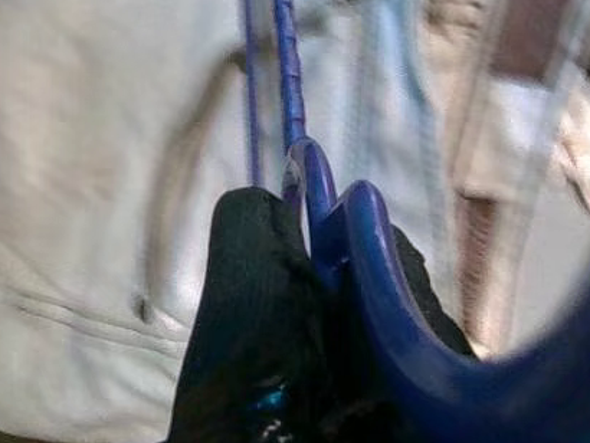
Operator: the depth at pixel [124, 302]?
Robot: approximately 27.3 cm
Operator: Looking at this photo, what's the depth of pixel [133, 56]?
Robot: approximately 27.7 cm
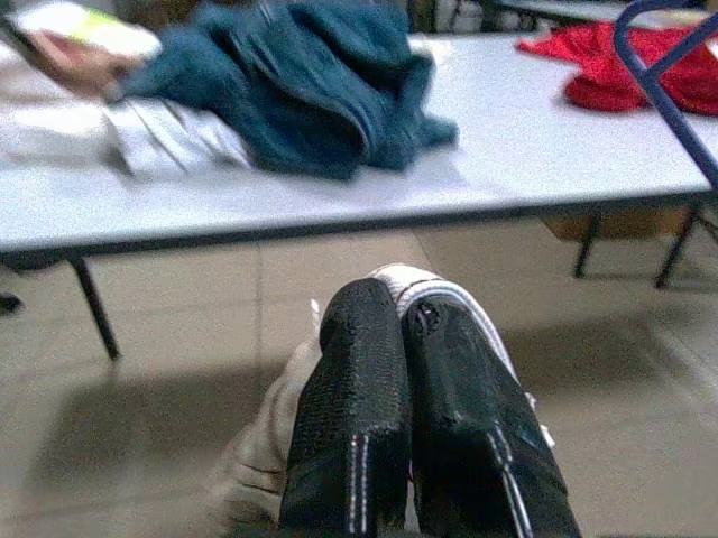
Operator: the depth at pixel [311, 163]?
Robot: approximately 32.9 cm
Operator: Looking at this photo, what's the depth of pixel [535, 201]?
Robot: approximately 33.0 cm
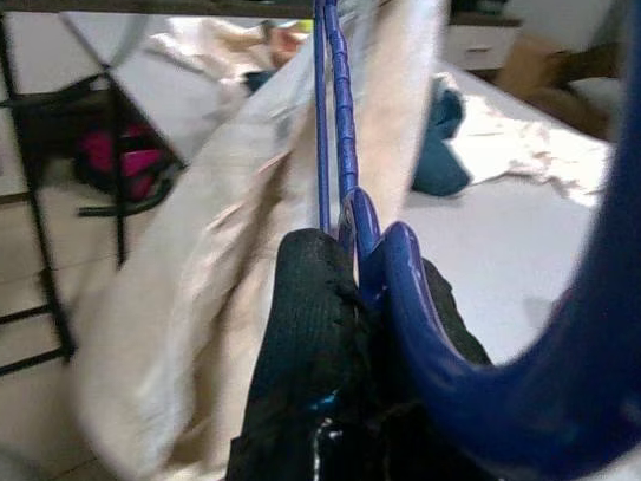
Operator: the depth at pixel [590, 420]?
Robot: approximately 6.6 cm
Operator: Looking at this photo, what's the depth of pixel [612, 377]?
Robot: approximately 6.5 cm
